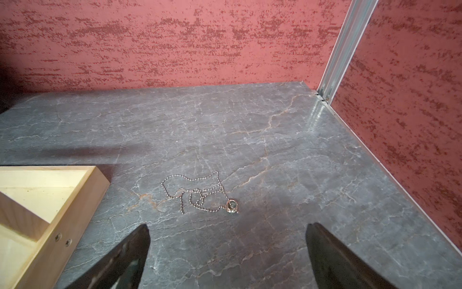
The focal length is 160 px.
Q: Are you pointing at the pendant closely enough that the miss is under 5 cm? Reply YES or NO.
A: NO.
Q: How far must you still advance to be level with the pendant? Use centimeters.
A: Roughly 9.3 cm.
